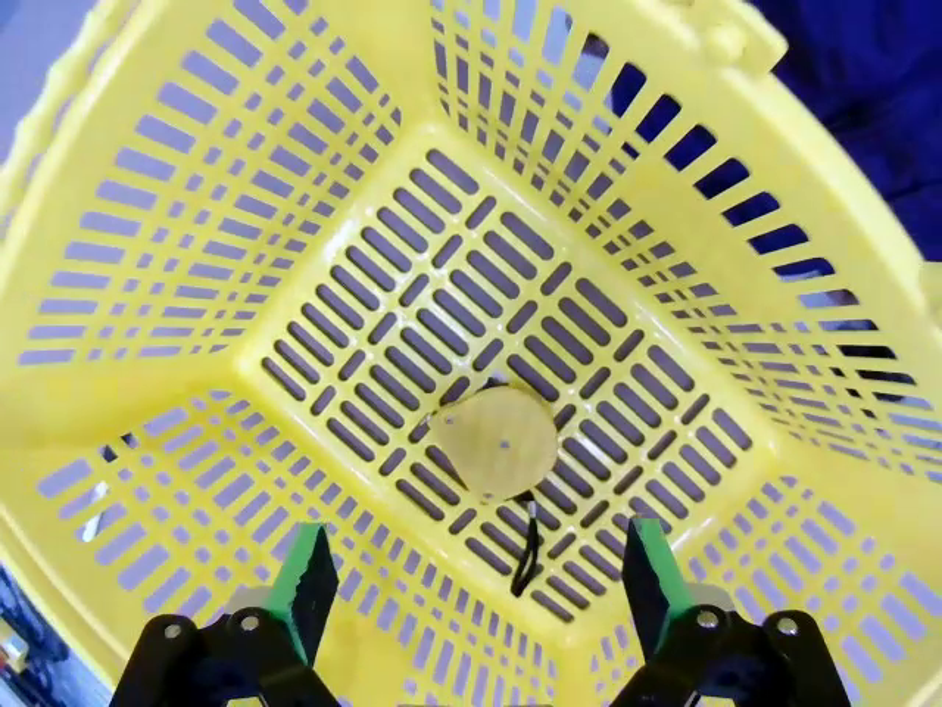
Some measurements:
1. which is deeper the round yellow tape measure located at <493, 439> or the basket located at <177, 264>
The round yellow tape measure.
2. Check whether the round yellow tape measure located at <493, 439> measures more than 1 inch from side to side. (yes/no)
Yes.
